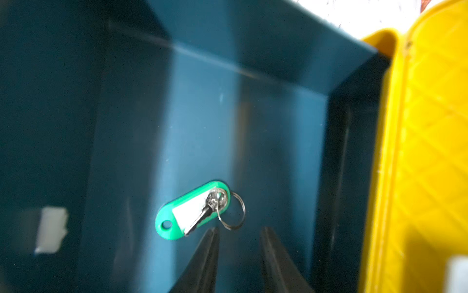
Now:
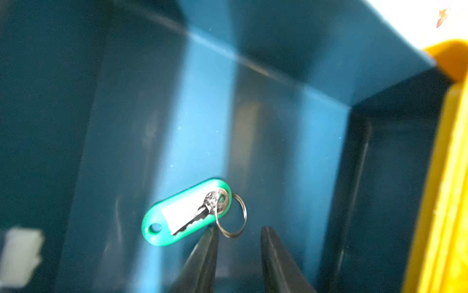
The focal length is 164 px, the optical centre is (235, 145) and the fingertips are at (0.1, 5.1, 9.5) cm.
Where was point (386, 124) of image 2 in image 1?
[361, 109]
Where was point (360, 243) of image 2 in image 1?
[348, 227]
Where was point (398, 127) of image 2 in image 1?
[370, 110]
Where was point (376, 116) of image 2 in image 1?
[352, 102]
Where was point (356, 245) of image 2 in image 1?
[345, 230]
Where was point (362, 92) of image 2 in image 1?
[333, 82]
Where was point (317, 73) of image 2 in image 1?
[296, 71]
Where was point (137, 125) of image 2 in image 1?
[137, 134]
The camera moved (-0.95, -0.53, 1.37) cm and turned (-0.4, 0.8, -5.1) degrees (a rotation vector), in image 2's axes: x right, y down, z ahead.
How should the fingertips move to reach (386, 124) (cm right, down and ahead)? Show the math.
Same point in image 1: (361, 109)
Lens distortion: small
Without the rotation = (361, 109) rotated by (0.4, -0.8, 5.1) degrees = (360, 119)
Shift in x = 360 - 386 = -26 px
Pixels from centre = 360 - 235 = 125 px
Depth = (focal length * move right - pixels from centre * move ahead) / shift = (164 * (-0.95) - 125 * 1.37) / (-26) = (-155.8 - 171.25) / (-26) = -327.05 / (-26) = 12.6 cm
Right of the camera ~ 11.7 cm
Down from the camera ~ -1.5 cm
Offset = (right, down, depth) - fingertips = (11.7, -1.5, 12.6) - (0.1, 5.1, 9.5) = (11.6, -6.6, 3.1) cm
Is that point where the fingertips would close? no
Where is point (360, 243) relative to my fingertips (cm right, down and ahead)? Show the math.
Same point in image 1: (348, 227)
Lens distortion: small
Without the rotation = (348, 227) rotated by (0.4, -0.8, 5.1) degrees = (337, 234)
Shift in x = 337 - 360 = -23 px
Pixels from centre = 337 - 235 = 102 px
Depth = (focal length * move right - pixels from centre * move ahead) / shift = (164 * (-0.95) - 102 * 1.37) / (-23) = (-155.8 - 139.74) / (-23) = -295.54 / (-23) = 12.8 cm
Right of the camera ~ 9.8 cm
Down from the camera ~ 7.1 cm
Offset = (right, down, depth) - fingertips = (9.8, 7.1, 12.8) - (0.1, 5.1, 9.5) = (9.7, 2.0, 3.3) cm
Is that point where the fingertips would close? no
